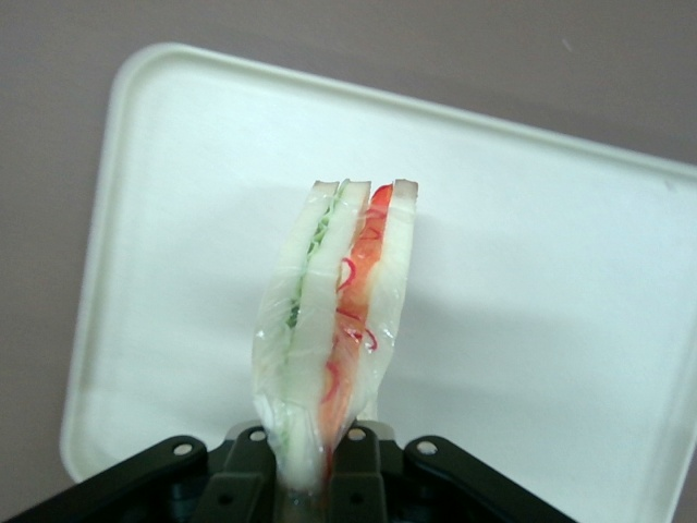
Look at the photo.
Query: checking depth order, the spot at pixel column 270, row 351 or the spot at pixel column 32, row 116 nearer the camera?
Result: The spot at pixel column 270, row 351.
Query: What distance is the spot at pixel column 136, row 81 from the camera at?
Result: 233 millimeters.
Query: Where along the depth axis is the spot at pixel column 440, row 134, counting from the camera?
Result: 243 millimeters.
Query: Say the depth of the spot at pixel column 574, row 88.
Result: 245 millimeters.
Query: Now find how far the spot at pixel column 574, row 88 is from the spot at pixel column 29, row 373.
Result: 366 millimeters.
